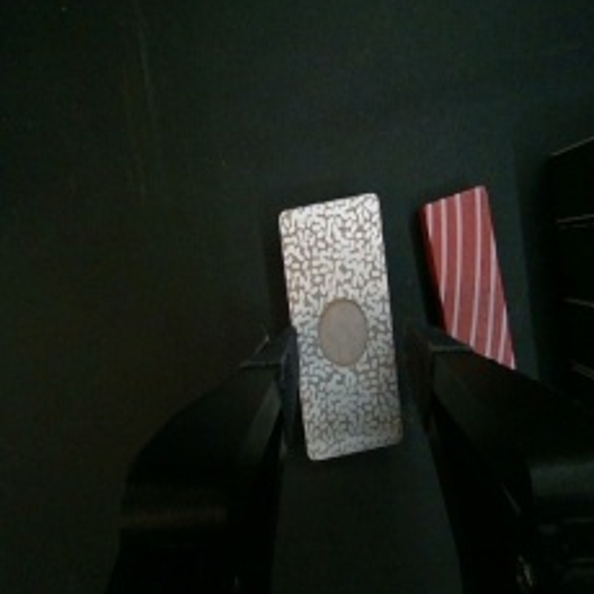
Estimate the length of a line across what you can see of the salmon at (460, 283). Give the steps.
True size ≈ 2.7 cm
Edge pixels: (433, 288), (499, 276)
Apparent size = √((499 − 433)² + (288 − 276)²) = 67 px
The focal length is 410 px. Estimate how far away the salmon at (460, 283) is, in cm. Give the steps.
Depth = focal length × true size ÷ apparent size = 410 × 2.7 ÷ 67 = 16.5 cm
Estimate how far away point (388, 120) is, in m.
0.17
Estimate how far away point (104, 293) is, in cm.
16.6
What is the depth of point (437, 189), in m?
0.17
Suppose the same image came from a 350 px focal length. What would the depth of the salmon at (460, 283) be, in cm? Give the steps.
Depth = focal length × true size ÷ apparent size = 350 × 2.7 ÷ 67 = 14.1 cm
